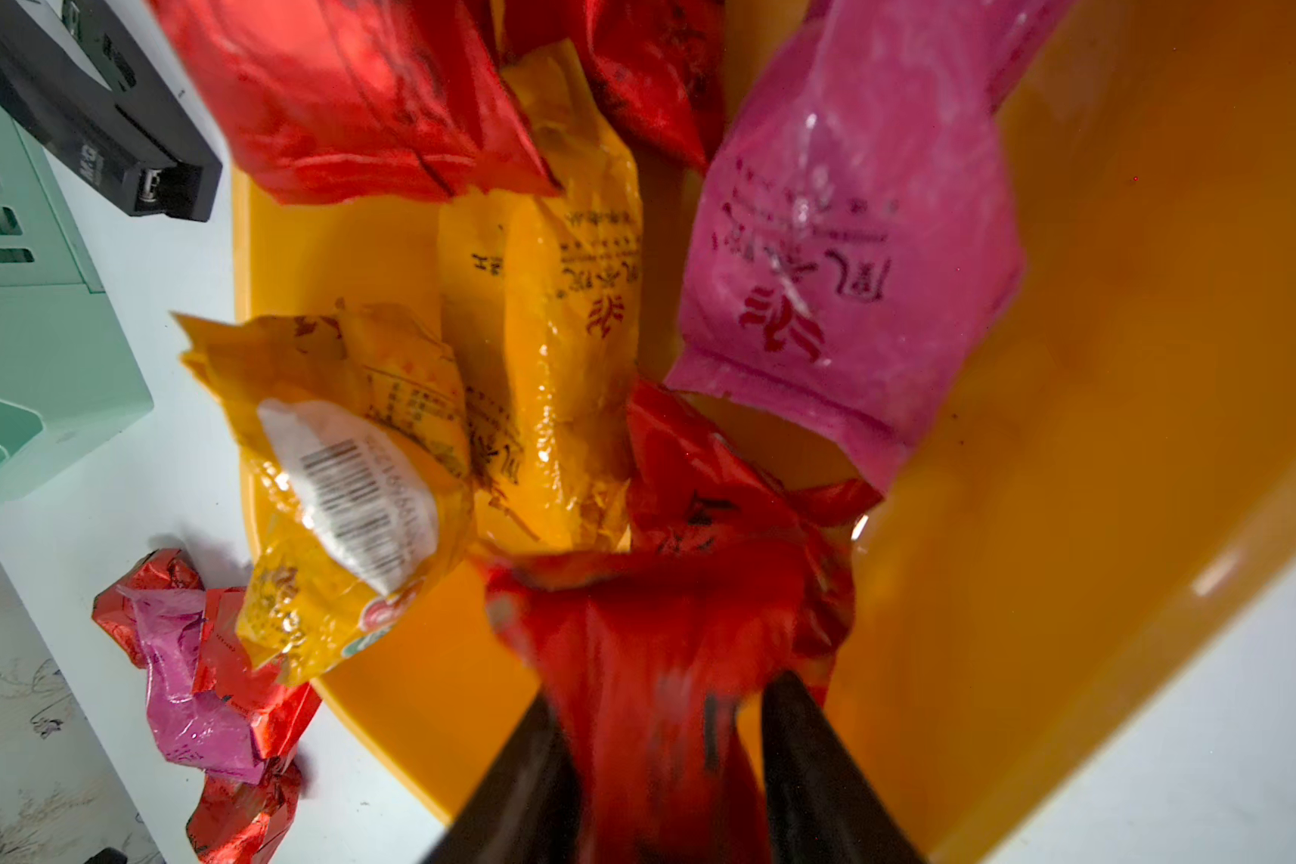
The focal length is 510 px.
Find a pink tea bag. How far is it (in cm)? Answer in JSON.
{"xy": [857, 257], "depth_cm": 7.2}
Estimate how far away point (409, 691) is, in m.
0.14
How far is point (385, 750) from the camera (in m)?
0.13
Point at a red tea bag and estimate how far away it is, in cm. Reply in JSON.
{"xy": [640, 11], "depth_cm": 8.6}
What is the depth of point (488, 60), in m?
0.07
